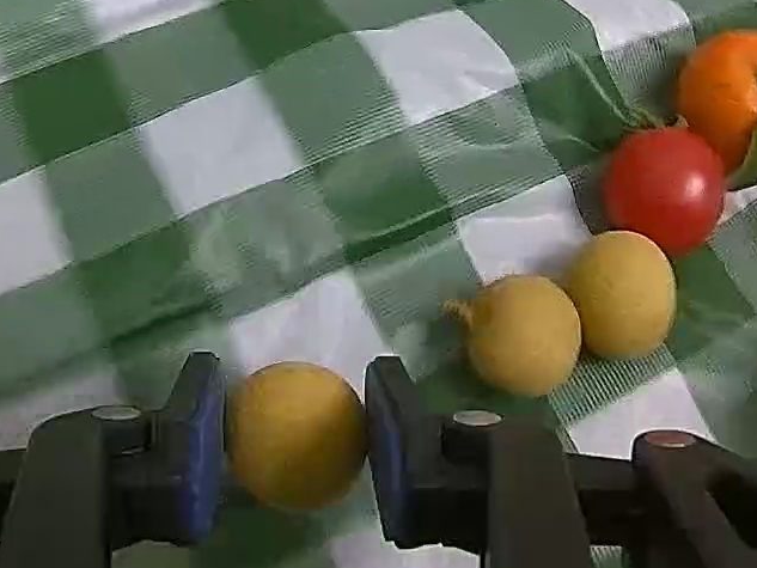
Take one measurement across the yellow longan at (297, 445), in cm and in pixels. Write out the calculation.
Physical span ≈ 2.3 cm
Opposite edges: (297, 362), (297, 511)
Span in pixels = 511 - 362 = 149 px
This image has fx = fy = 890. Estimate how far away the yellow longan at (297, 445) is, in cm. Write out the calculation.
Depth = focal length · physical span / span in pixels = 890 · 2.3 / 149 = 13.7 cm
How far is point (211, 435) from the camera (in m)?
0.112
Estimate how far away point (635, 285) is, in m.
0.187
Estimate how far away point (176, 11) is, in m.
0.237
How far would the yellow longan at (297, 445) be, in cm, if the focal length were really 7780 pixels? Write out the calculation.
Depth = focal length · physical span / span in pixels = 7780 · 2.3 / 149 = 120.1 cm
